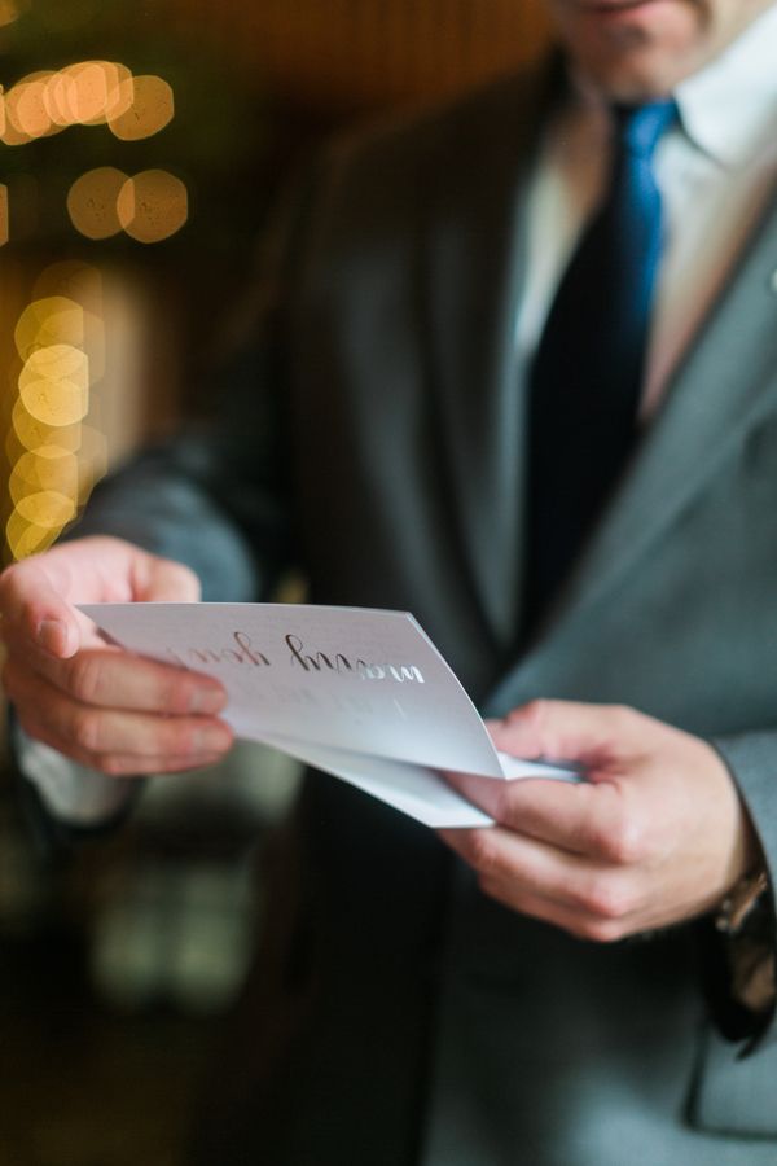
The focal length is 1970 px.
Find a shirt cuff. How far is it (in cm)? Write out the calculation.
Pixel: (71, 784)
Opposite edges: (14, 746), (119, 812)
Apparent size = √((119 − 14)² + (812 − 746)²) = 124 px
Real size ≈ 6.4 cm
Distance from the camera = focal length × real size / apparent size = 1970 × 6.4 / 124 = 101.7 cm
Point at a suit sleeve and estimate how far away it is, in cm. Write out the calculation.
Pixel: (223, 454)
Opposite edges: (203, 597), (308, 182)
Apparent size = √((308 − 203)² + (597 − 182)²) = 428 px
Real size ≈ 24.6 cm
Distance from the camera = focal length × real size / apparent size = 1970 × 24.6 / 428 = 113.2 cm
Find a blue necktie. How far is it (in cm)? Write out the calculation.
Pixel: (595, 362)
Opposite edges: (529, 630), (649, 105)
Apparent size = √((649 − 529)² + (630 − 105)²) = 539 px
Real size ≈ 26.8 cm
Distance from the camera = focal length × real size / apparent size = 1970 × 26.8 / 539 = 98.0 cm
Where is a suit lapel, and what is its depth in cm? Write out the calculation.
Pixel: (483, 337)
Opposite edges: (491, 96), (495, 640)
Apparent size = √((495 − 491)² + (640 − 96)²) = 544 px
Real size ≈ 28.1 cm
Distance from the camera = focal length × real size / apparent size = 1970 × 28.1 / 544 = 101.8 cm
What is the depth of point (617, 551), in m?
0.917
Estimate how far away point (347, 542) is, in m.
1.028
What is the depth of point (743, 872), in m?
0.855
